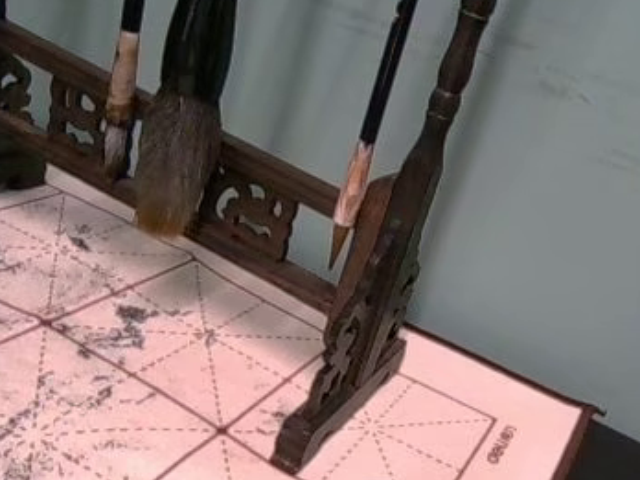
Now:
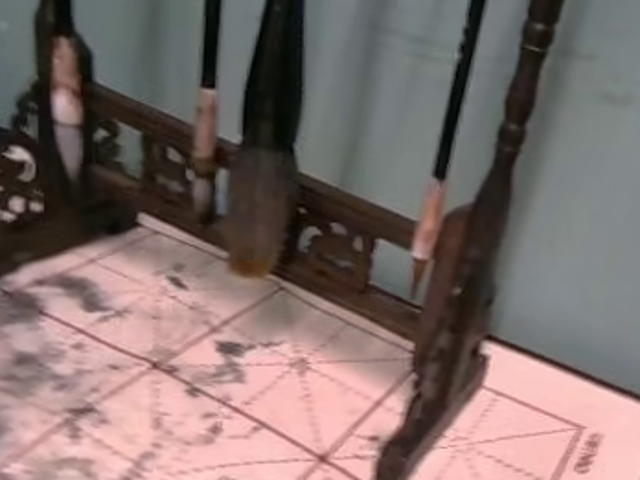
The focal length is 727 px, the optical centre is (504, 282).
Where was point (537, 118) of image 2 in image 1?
[472, 98]
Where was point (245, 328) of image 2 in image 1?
[150, 294]
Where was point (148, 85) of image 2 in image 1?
[68, 35]
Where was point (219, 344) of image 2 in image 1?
[120, 308]
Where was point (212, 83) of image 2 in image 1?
[134, 27]
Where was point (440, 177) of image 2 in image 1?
[367, 141]
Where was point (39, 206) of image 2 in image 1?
out of view
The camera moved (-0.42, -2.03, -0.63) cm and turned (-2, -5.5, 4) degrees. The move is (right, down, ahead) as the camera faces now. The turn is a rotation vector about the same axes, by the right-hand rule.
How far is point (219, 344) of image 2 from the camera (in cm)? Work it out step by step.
In image 1: (120, 308)
Lens distortion: small
Corrected for the turn = (120, 308) rotated by (2, 5.5, -4) degrees = (207, 305)
Disparity in y = 305 - 344 = -39 px
Pixels from centre = 305 - 282 = 23 px
Depth = (focal length * move down - pixels from centre * move ahead) / disparity = (727 * (-2.03) - 23 * (-0.63)) / (-39) = (-1475.81 - (-14.49)) / (-39) = -1461.32 / (-39) = 37.5 cm
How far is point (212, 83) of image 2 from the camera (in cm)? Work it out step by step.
In image 1: (134, 27)
Lens distortion: small
Corrected for the turn = (134, 27) rotated by (2, 5.5, -4) degrees = (197, 33)
Disparity in y = 33 - 83 = -50 px
Pixels from centre = 33 - 282 = -249 px
Depth = (focal length * move down - pixels from centre * move ahead) / disparity = (727 * (-2.03) - (-249) * (-0.63)) / (-50) = (-1475.81 - 156.87) / (-50) = -1632.68 / (-50) = 32.7 cm
